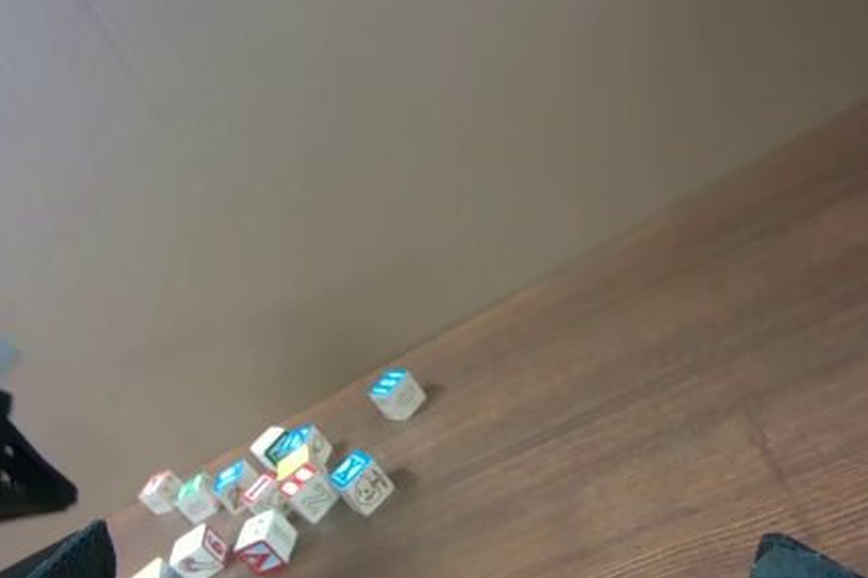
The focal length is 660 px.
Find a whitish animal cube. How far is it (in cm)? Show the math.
Location: (264, 546)
Edge pixels: (246, 522), (286, 562)
Span in pixels = √((286 − 246)² + (562 − 522)²) = 57 px
True span ≈ 4.2 cm
Depth = focal length × true span ÷ span in pixels = 660 × 4.2 ÷ 57 = 48.6 cm
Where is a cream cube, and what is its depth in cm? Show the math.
Location: (197, 558)
Edge pixels: (179, 574), (218, 536)
Span in pixels = √((218 − 179)² + (574 − 536)²) = 54 px
True span ≈ 4.1 cm
Depth = focal length × true span ÷ span in pixels = 660 × 4.1 ÷ 54 = 50.1 cm
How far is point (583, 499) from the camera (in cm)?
35.9
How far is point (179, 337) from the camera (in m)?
0.67
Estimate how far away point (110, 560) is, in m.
0.10
